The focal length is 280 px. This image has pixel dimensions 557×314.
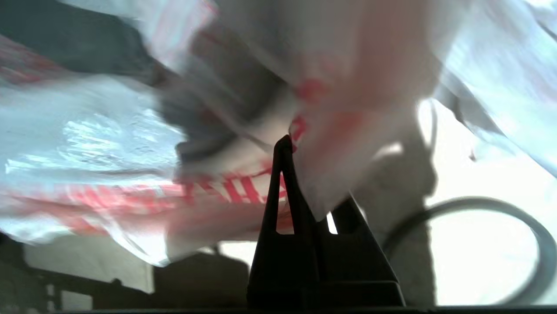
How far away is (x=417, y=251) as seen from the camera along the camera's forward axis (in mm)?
466

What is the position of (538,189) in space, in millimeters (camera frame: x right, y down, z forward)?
(372, 46, 398)

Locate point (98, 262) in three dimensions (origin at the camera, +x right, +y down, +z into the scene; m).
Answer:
(-0.357, 0.209, 0.553)

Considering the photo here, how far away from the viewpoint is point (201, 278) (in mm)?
547

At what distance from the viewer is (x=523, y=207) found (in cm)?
41.2

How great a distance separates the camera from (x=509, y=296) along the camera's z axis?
1.575 ft

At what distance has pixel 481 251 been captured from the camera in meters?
0.45

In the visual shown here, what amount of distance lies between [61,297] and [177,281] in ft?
0.86

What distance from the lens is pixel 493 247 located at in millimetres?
446

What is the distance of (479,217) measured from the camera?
0.43 m

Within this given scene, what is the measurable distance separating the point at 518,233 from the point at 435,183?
0.16 meters

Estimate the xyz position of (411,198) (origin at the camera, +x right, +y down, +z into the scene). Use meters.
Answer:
(0.204, 0.064, 0.430)

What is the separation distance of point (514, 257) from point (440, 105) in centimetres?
29.4

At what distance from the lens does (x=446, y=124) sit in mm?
380

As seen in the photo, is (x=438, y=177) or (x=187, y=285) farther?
(x=187, y=285)

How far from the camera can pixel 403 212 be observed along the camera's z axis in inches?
17.34

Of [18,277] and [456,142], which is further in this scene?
[18,277]

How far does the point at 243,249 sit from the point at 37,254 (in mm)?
424

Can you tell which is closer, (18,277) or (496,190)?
(496,190)

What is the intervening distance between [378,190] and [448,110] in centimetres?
14.6

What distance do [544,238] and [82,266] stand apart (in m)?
0.82
